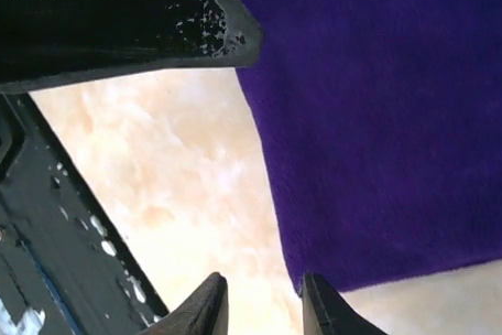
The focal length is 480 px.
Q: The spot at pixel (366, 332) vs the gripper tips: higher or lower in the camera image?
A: lower
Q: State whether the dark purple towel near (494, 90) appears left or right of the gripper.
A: right
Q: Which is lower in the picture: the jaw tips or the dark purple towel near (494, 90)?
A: the jaw tips
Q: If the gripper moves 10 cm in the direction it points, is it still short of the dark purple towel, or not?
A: no
